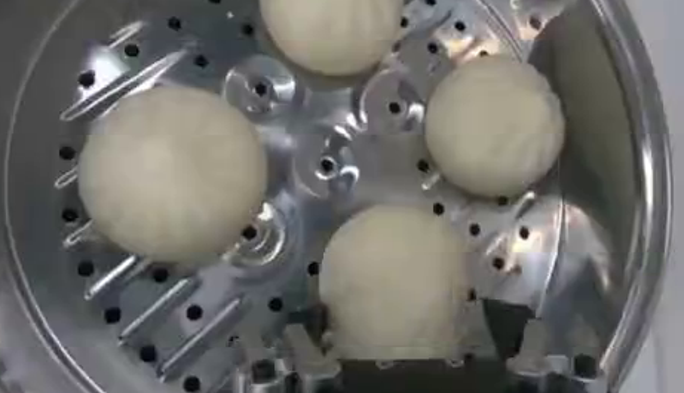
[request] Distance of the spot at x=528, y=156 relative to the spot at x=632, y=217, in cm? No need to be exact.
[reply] 5 cm
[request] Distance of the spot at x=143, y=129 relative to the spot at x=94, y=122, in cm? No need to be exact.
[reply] 5 cm
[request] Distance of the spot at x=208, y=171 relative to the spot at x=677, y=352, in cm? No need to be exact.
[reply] 45 cm
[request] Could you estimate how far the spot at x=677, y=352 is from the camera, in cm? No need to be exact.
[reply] 42 cm
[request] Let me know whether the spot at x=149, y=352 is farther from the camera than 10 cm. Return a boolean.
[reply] true
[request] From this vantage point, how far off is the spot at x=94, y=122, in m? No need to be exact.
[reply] 0.23 m
